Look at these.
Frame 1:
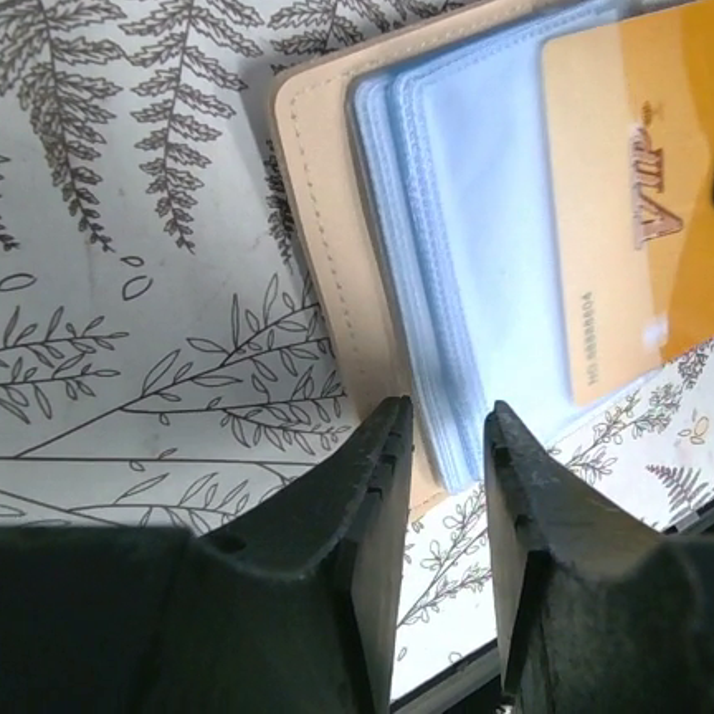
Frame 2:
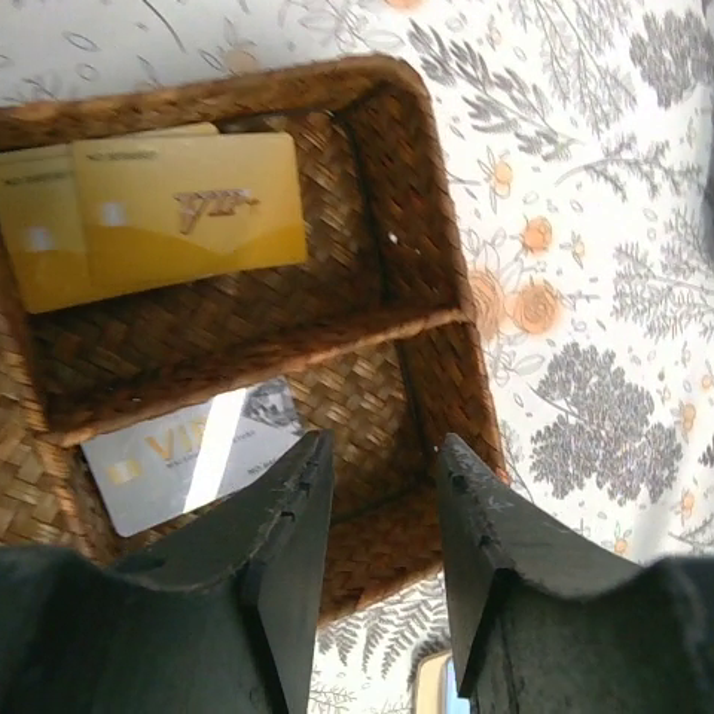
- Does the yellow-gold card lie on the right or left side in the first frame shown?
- Right.
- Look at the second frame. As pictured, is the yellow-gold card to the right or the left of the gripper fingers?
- Left.
